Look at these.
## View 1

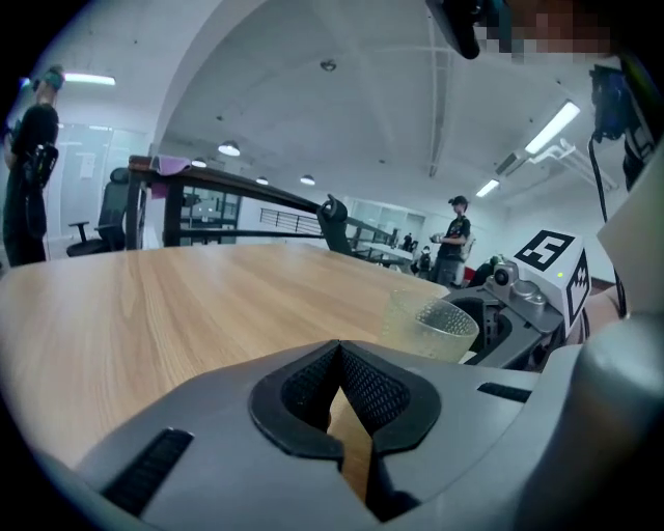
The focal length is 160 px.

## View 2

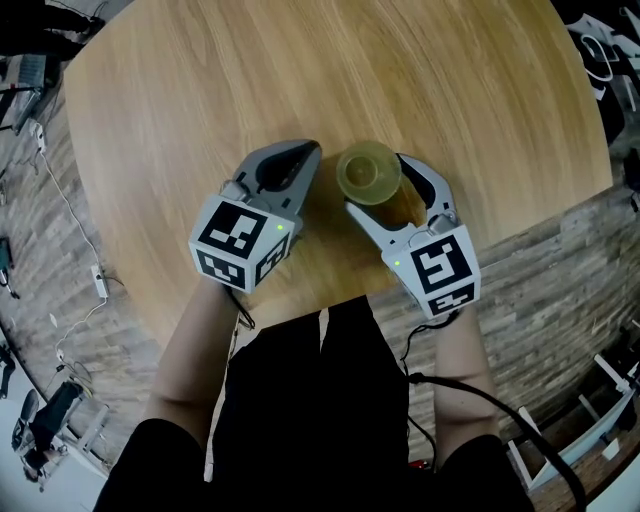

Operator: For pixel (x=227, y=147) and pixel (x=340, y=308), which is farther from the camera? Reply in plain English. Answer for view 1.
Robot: Pixel (x=227, y=147) is the farther one.
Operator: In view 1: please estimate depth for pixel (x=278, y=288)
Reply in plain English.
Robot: Its depth is about 0.312 m.
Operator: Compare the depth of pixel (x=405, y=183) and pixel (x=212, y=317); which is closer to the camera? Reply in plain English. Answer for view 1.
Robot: Pixel (x=212, y=317), by the look of it.
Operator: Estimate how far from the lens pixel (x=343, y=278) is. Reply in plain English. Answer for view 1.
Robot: Approximately 0.477 m.
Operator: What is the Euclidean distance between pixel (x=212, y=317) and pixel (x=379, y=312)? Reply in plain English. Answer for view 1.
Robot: Somewhere around 0.295 m.
